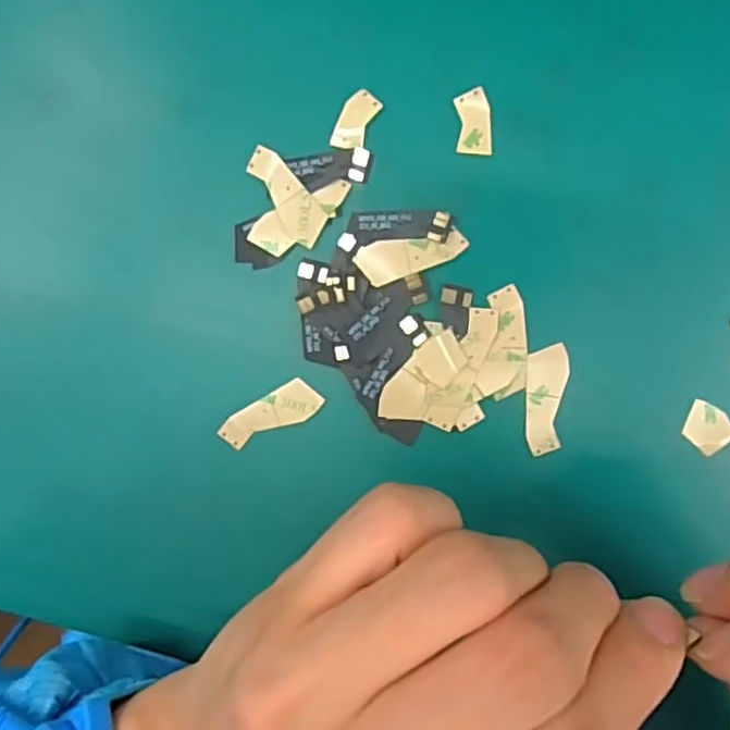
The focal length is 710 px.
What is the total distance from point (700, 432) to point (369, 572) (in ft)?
0.517

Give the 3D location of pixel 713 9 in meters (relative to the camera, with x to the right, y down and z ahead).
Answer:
(0.114, -0.116, 0.239)

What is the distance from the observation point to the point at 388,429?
0.246 metres

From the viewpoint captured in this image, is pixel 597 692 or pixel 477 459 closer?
pixel 597 692

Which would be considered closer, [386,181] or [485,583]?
[485,583]

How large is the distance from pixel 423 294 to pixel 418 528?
0.124m

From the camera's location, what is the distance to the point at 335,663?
124mm

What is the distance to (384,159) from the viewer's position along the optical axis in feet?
0.806

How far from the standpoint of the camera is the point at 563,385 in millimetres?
245

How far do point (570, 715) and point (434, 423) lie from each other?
0.132m

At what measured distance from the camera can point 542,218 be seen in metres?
0.244

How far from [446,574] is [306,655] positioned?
0.098 ft

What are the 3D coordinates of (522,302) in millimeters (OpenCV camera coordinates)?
(54, -21, 244)

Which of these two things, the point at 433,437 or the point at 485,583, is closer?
the point at 485,583

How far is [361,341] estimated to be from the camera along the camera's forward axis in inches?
9.62

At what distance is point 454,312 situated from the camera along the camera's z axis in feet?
0.801

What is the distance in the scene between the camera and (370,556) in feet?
0.432

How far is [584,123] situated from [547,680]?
0.622 feet

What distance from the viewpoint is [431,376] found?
243 mm

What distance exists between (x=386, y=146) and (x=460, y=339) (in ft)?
0.231

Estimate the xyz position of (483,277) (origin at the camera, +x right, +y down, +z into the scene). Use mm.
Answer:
(40, -29, 244)
